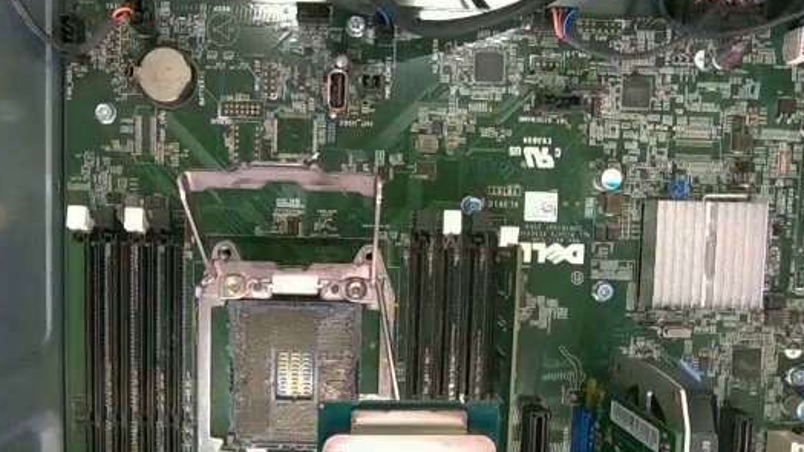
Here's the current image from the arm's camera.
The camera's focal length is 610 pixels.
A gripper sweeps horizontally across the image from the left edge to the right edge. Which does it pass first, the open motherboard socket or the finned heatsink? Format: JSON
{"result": "the open motherboard socket"}
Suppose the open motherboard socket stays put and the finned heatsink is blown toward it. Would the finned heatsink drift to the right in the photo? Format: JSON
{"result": "no"}
